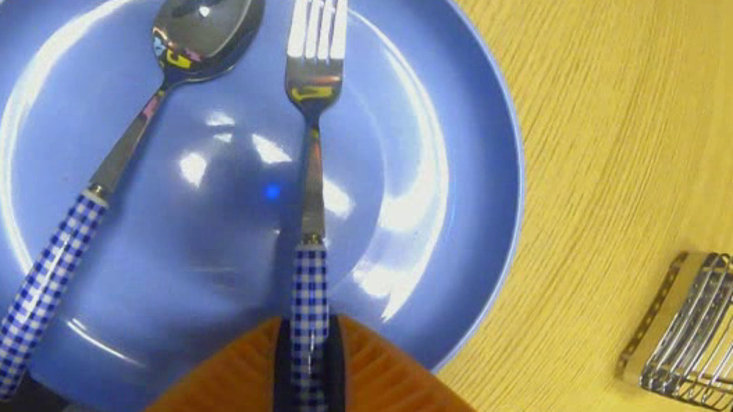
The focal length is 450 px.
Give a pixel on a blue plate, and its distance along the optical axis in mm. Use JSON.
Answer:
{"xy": [22, 43], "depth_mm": 118}

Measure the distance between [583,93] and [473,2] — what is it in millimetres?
70

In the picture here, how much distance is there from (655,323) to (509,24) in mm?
199

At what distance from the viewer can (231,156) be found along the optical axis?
0.500ft

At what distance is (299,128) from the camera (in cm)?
15.5

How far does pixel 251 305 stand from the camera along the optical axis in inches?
6.14

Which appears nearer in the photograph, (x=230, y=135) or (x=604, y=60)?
(x=230, y=135)

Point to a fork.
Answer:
[312, 184]

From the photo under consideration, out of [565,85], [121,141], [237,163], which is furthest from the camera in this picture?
[565,85]

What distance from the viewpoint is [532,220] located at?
18.2cm

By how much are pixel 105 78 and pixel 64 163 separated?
40 millimetres

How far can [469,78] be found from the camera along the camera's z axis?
0.510ft

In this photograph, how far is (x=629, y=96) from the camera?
0.630 feet

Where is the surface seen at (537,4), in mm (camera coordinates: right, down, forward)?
(82, -101, 176)

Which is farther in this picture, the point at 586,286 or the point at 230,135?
the point at 586,286

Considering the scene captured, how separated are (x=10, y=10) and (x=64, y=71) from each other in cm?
3.6

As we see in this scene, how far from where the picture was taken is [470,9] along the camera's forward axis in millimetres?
169

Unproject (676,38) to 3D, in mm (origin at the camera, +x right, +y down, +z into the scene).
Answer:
(192, -101, 202)

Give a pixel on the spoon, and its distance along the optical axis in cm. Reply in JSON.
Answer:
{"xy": [149, 112], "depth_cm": 13.9}

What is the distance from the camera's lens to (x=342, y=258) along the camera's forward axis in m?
0.163

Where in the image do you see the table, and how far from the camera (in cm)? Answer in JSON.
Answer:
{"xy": [526, 43], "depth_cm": 17.6}
